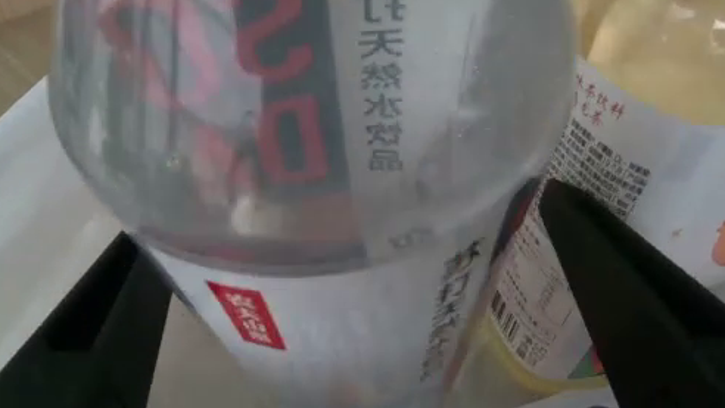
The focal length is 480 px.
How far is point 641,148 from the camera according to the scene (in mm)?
104

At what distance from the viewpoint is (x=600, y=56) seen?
0.11 meters

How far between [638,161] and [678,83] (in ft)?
0.06

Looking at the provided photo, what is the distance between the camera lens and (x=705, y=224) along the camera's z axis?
105 mm

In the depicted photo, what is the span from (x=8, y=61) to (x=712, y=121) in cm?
54.1

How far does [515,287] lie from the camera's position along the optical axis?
0.15 metres

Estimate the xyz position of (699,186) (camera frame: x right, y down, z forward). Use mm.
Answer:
(67, -3, 101)

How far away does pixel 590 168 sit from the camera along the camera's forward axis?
0.374 ft

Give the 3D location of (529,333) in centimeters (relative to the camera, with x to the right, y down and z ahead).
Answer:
(5.2, 4.1, 15.4)

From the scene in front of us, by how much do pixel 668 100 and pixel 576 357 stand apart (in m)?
0.08

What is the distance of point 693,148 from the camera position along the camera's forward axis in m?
0.10

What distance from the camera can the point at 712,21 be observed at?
93 millimetres

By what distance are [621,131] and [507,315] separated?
75 mm

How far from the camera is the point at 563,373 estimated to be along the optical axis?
151mm

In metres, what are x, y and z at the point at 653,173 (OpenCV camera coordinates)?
(0.060, -0.006, 0.104)

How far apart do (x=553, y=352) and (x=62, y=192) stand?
0.16 m

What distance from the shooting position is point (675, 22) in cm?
9.7
